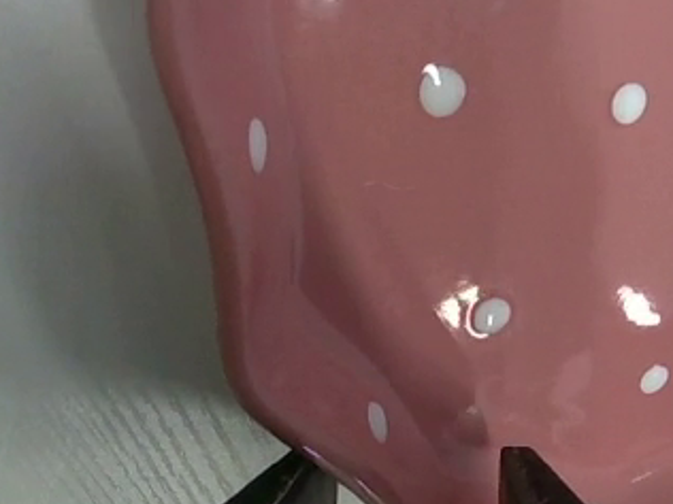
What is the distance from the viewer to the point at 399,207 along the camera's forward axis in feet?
0.405

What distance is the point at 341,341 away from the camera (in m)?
0.128

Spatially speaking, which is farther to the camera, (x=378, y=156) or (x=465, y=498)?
(x=465, y=498)

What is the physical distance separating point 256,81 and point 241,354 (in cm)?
3.4

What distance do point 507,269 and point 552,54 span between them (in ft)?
0.112

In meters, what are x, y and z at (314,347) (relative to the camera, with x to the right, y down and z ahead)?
(-0.003, 0.014, 0.123)

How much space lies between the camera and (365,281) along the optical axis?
12.6 centimetres

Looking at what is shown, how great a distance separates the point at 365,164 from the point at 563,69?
0.032 m

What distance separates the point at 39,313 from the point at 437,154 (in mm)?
62

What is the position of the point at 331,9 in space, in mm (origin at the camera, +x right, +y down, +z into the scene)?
(0, -30, 109)

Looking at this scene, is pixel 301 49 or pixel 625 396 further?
pixel 625 396

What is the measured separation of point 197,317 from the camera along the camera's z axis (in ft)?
0.439

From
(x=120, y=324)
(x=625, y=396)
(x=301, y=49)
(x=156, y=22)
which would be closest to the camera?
(x=156, y=22)

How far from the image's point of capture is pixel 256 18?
104 mm

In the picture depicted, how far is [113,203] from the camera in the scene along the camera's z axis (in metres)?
0.123

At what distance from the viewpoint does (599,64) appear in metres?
0.122

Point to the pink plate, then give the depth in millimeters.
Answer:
(671,162), 134 millimeters

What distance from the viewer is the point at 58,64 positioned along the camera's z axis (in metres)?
0.113
